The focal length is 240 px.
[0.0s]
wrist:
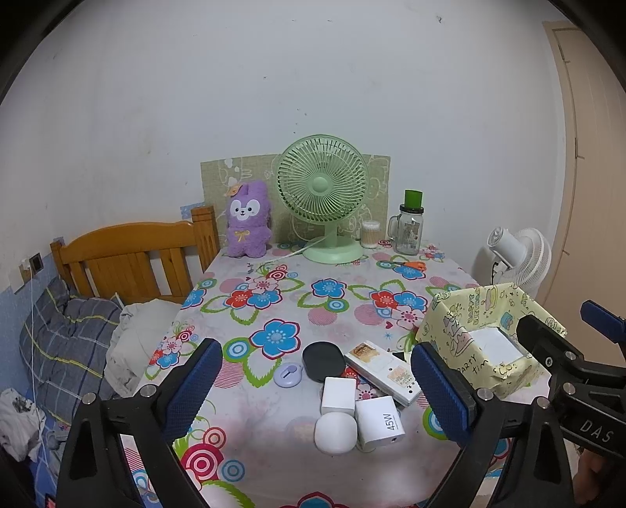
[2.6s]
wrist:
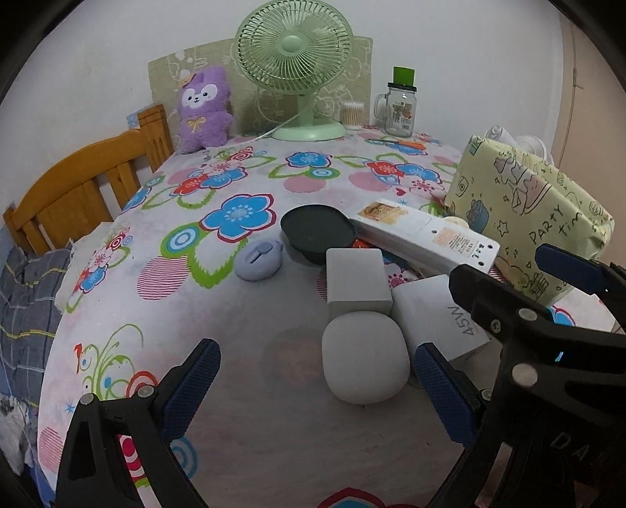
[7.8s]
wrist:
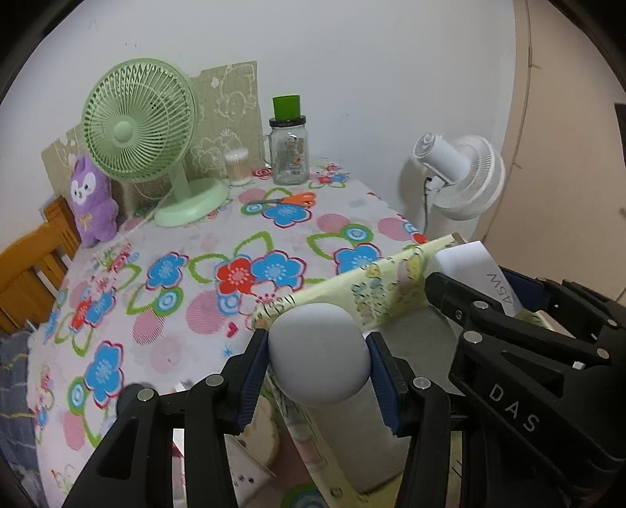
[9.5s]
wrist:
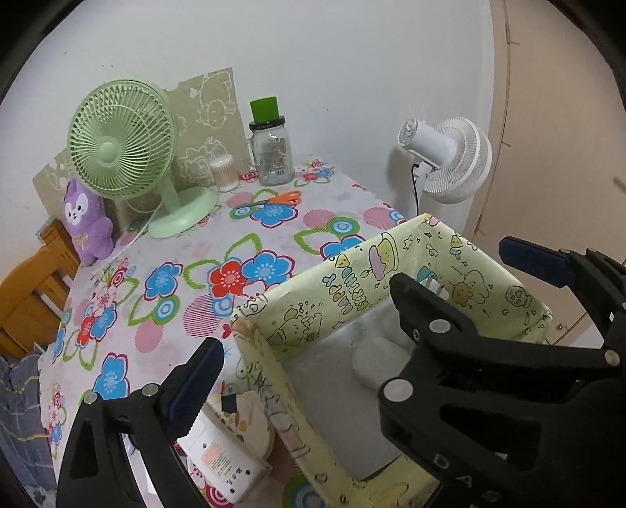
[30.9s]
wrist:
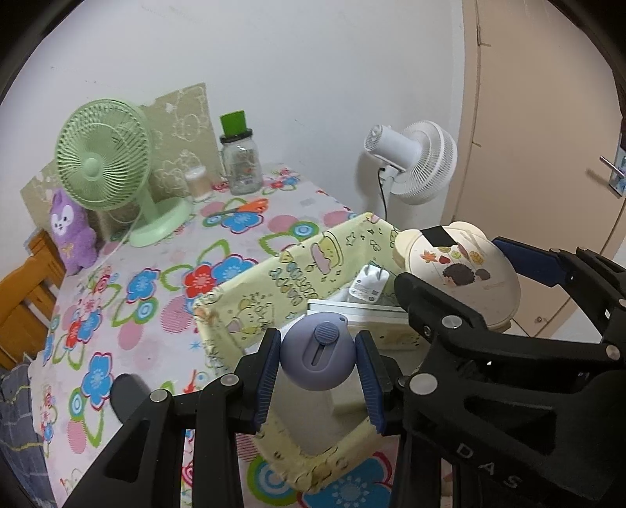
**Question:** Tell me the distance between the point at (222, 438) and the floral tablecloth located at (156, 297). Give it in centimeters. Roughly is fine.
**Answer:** 34

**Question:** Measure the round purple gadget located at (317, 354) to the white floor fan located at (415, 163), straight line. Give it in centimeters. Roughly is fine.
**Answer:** 68

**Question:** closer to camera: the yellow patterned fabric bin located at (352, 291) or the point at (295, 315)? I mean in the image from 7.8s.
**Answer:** point at (295, 315)

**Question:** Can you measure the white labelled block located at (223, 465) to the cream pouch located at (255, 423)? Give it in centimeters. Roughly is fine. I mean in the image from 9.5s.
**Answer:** 5

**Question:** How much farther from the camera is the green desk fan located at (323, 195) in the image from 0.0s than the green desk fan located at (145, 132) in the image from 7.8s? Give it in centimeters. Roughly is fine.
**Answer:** 28

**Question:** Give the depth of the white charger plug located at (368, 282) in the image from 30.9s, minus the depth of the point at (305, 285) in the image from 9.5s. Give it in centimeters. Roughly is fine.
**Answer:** 5

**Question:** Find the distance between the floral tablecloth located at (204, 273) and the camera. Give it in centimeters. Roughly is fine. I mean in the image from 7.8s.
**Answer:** 31

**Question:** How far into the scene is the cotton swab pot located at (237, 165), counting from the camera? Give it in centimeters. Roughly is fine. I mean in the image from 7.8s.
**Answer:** 46

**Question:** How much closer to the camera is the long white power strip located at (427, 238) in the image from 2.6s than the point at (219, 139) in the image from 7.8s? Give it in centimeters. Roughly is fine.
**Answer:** 31

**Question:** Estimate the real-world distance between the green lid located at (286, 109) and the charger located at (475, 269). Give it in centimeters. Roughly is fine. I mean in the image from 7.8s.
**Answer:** 41

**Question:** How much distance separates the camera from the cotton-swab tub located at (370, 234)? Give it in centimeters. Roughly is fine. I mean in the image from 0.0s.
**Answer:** 70

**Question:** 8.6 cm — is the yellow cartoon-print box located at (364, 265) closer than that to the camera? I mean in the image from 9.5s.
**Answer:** nope

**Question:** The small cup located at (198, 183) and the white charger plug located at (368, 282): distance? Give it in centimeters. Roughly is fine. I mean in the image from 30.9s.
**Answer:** 47

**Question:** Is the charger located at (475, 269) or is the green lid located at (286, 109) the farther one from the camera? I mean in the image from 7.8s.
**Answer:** green lid

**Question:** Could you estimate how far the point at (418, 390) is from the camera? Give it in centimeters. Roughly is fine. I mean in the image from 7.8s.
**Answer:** 7

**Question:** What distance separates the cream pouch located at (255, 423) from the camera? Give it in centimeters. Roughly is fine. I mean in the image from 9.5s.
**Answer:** 17

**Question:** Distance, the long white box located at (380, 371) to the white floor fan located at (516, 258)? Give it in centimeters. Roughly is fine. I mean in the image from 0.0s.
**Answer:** 77

